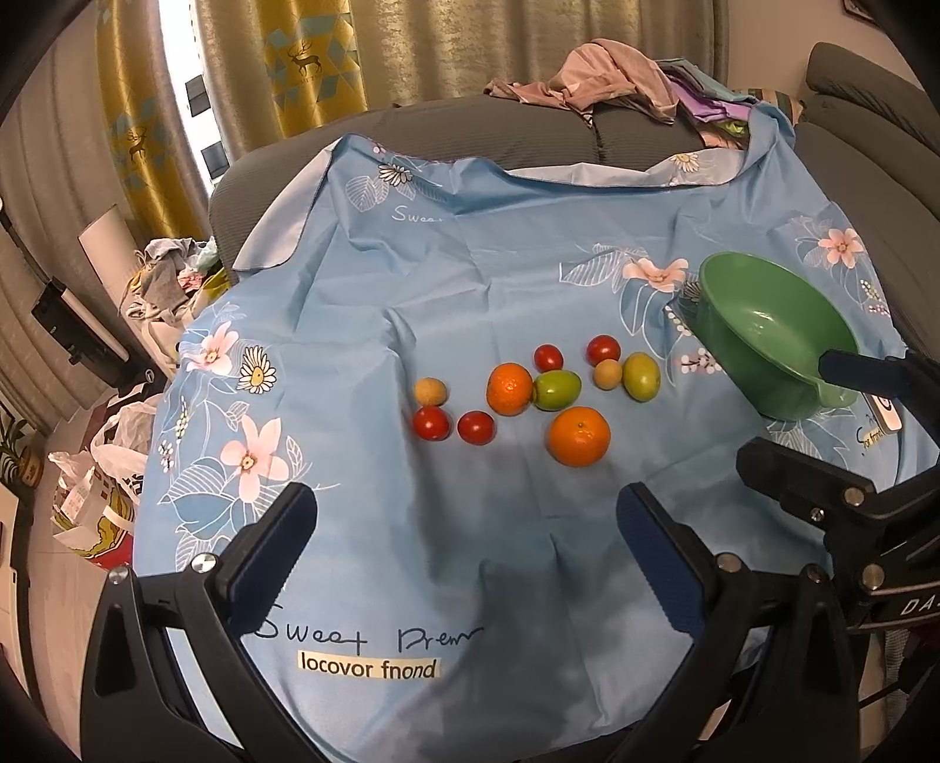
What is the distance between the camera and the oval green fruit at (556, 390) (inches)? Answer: 11 in or so.
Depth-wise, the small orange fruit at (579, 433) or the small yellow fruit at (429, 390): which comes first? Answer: Closer: the small orange fruit
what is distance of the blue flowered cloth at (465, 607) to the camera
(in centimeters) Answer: The depth is 18 cm.
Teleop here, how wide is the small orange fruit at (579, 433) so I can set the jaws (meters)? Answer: I'd put it at 0.05 m.
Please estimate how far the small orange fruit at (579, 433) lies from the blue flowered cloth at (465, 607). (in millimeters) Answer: Estimated: 139 mm.
